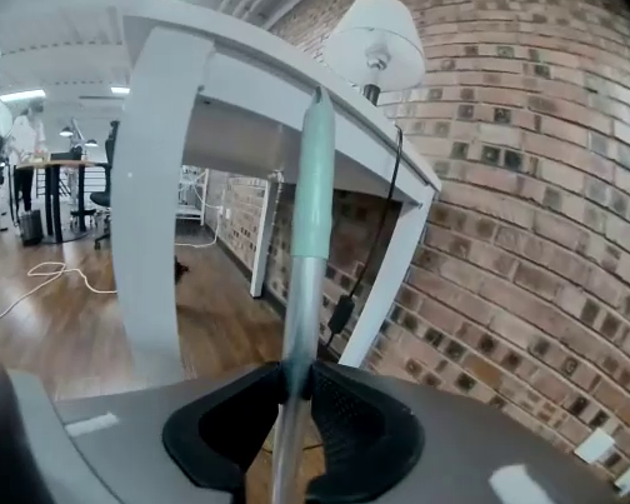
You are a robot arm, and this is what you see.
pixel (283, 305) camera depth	97.4 cm.
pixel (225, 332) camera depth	75.5 cm.
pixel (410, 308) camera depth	51.1 cm.
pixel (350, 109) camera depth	19.3 cm.
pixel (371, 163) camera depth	25.7 cm.
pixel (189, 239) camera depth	184.2 cm.
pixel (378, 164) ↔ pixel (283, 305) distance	86.3 cm.
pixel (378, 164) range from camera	26.7 cm.
